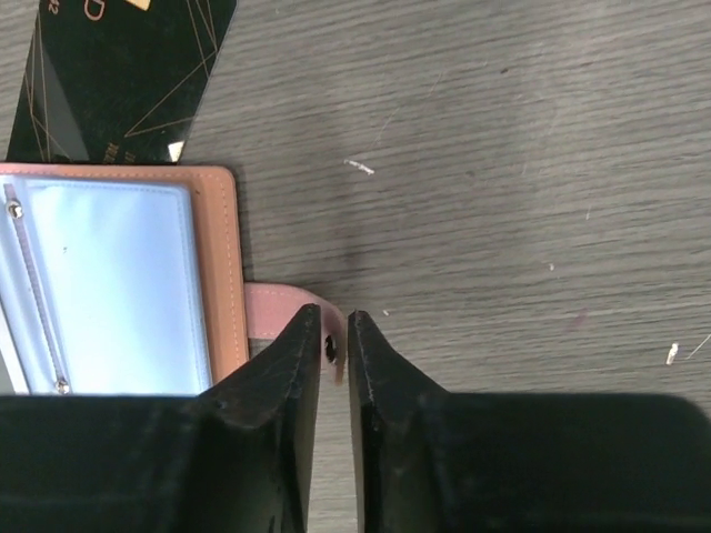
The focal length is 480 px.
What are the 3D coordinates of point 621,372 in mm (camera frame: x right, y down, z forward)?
(94, 37, 171)

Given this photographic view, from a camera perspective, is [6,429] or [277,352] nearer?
[6,429]

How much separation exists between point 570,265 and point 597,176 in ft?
0.097

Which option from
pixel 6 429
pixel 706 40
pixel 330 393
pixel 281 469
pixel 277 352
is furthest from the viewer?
pixel 330 393

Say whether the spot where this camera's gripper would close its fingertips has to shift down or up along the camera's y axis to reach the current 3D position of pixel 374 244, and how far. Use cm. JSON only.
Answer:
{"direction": "up", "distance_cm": 2.5}

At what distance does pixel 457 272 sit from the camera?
0.161 meters

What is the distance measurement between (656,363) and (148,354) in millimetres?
180

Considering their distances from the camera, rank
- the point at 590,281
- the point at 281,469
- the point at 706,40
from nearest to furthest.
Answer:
the point at 281,469 < the point at 706,40 < the point at 590,281

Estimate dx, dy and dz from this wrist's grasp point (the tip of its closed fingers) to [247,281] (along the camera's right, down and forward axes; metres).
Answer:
(-0.031, -0.012, 0.019)

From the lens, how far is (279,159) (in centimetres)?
15.2

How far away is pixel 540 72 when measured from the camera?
0.137 meters

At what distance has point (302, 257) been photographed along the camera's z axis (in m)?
0.164

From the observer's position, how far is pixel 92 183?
14.9 cm

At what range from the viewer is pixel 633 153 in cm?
14.3

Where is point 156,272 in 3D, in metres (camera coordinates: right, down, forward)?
(-0.067, 0.002, 0.158)

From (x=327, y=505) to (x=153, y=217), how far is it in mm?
142

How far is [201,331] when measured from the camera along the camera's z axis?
0.168 meters

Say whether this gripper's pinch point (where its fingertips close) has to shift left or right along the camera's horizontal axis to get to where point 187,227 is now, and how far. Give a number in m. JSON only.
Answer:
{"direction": "left", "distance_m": 0.047}

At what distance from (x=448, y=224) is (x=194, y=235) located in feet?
0.272

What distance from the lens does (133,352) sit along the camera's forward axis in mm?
172

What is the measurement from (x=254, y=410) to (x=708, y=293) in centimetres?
15.5

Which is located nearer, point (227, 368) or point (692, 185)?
point (692, 185)

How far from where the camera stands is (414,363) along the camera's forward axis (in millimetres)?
176

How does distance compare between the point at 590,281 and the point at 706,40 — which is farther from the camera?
the point at 590,281

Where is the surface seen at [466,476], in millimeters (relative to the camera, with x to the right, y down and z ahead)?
(7, 14, 32)

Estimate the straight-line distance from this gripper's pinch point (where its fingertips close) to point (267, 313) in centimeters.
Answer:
3.1

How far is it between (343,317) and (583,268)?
81mm
